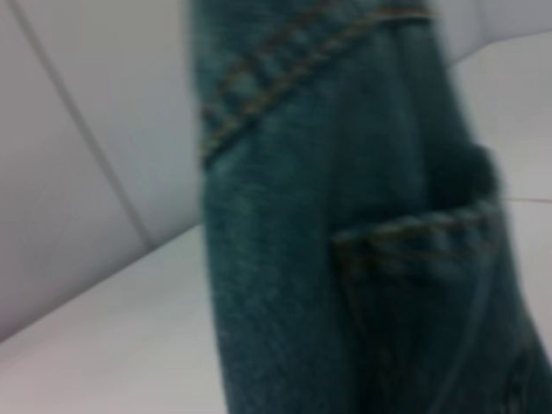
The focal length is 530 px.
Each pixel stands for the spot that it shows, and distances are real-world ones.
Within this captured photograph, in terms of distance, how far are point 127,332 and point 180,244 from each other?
20.1 centimetres

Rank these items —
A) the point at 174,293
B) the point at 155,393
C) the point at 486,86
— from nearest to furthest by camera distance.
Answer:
1. the point at 155,393
2. the point at 174,293
3. the point at 486,86

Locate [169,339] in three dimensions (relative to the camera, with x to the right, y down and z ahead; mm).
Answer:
(-94, 118, 473)

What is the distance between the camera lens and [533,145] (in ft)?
1.799

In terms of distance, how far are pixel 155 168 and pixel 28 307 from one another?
0.226 m

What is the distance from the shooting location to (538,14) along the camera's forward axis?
898 millimetres

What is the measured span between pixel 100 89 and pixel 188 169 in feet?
0.489

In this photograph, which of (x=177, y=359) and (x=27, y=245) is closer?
(x=177, y=359)

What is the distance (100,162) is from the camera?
65.1 centimetres

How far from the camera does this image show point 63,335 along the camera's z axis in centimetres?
57.7

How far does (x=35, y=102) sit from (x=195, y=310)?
303 millimetres

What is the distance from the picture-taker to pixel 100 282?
0.684m

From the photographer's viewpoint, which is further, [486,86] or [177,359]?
[486,86]

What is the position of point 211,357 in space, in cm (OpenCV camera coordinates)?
(-5.0, 11.8, 41.7)

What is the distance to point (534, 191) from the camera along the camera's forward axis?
0.456 meters

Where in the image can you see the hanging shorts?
(345, 216)

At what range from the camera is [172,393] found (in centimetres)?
39.3

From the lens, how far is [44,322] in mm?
635
